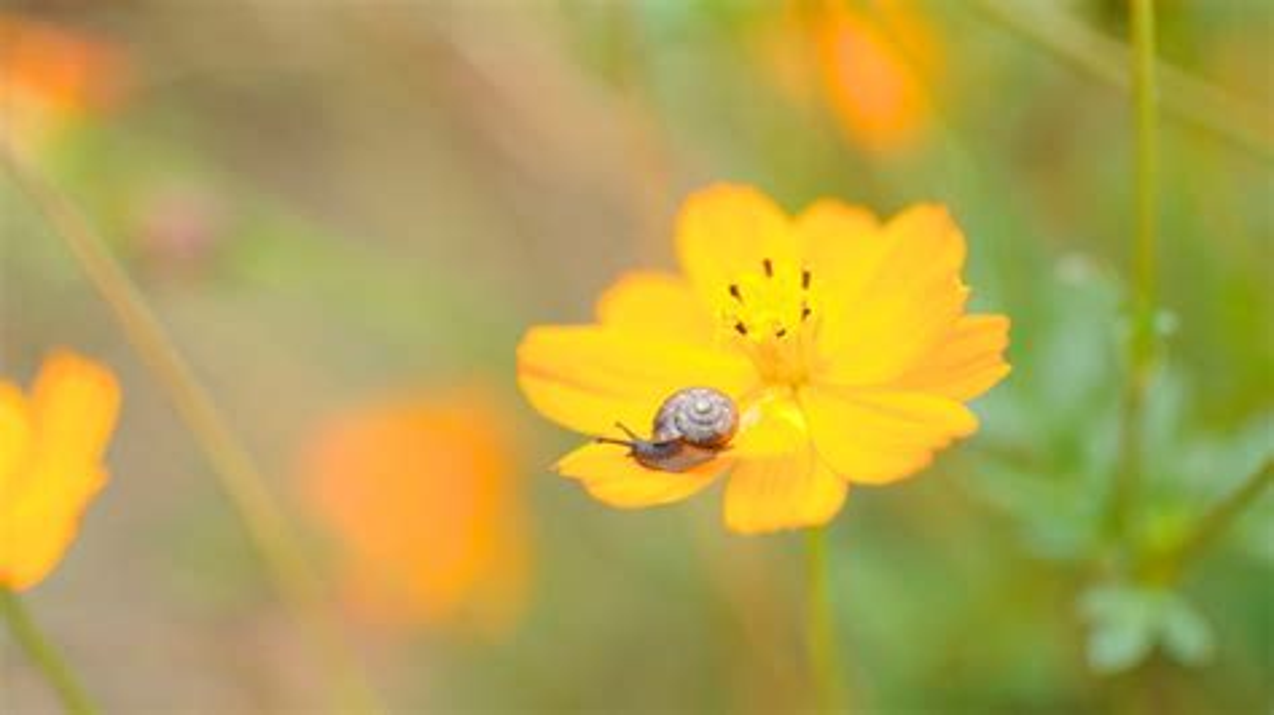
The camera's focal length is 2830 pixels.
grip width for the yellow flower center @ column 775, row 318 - 0.009 m
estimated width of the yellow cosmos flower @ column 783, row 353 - 0.051 m
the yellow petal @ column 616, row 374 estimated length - 0.025 m
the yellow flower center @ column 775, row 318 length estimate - 0.014 m
